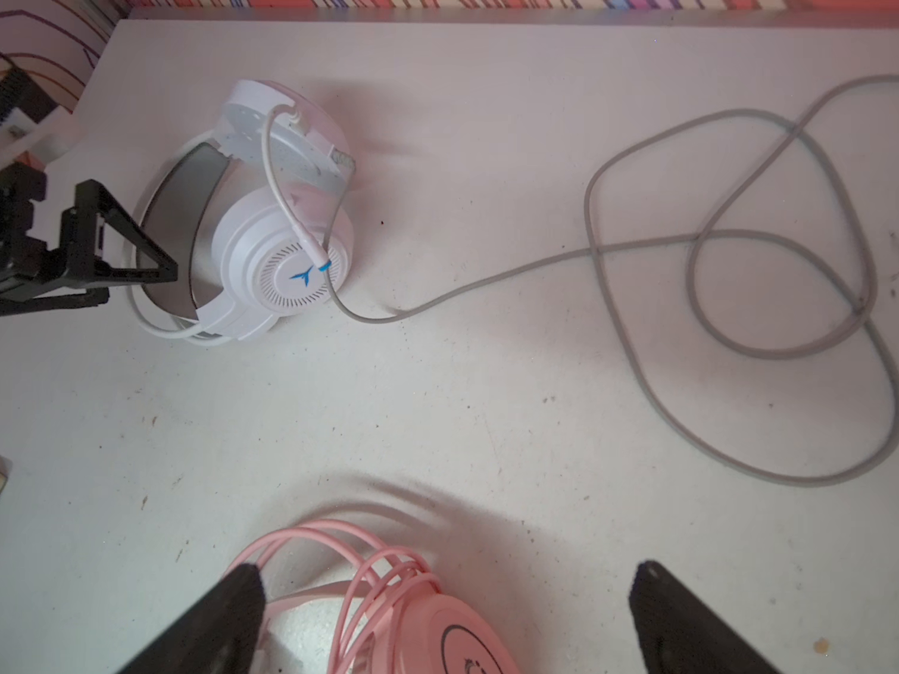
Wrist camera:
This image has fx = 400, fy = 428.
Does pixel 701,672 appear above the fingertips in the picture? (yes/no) no
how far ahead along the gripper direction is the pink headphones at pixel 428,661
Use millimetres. 42 mm
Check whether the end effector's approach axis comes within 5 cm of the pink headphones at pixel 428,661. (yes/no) no
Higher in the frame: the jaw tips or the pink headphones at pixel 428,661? the jaw tips
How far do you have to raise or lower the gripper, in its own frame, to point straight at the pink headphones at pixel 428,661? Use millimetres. down: 110 mm
